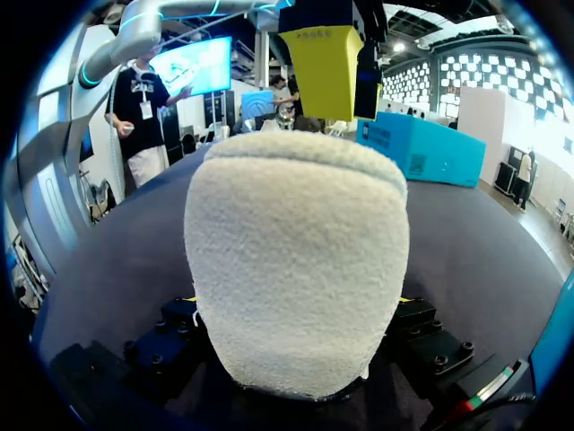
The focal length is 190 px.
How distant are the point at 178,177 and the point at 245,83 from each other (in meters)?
5.15

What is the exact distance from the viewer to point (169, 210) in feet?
0.83

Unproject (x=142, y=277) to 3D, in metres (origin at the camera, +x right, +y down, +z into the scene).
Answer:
(-0.165, 0.059, 0.140)

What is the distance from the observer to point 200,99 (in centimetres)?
317.9

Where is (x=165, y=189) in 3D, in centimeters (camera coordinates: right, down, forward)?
(-29.0, -6.9, 33.0)

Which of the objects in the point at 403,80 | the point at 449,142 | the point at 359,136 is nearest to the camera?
the point at 449,142

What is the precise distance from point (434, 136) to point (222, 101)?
4520 mm

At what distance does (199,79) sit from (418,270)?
2.10 meters

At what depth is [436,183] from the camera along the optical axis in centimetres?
35.6

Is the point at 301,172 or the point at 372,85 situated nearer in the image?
the point at 301,172

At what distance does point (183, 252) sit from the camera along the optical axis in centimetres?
17.6

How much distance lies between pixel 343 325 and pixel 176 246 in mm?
205

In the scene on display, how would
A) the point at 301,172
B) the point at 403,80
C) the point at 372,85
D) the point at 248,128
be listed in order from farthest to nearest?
1. the point at 403,80
2. the point at 248,128
3. the point at 372,85
4. the point at 301,172

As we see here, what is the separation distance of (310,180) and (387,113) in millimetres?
477

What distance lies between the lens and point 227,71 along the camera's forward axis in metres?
1.32

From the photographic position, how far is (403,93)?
15.182ft

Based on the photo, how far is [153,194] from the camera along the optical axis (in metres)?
0.31

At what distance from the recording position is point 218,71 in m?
1.28

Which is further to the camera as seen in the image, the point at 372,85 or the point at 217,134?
the point at 217,134

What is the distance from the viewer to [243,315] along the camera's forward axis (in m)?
0.05

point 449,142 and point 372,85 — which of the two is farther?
point 449,142

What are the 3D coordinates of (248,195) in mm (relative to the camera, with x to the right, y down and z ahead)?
(-12, -6, 42)
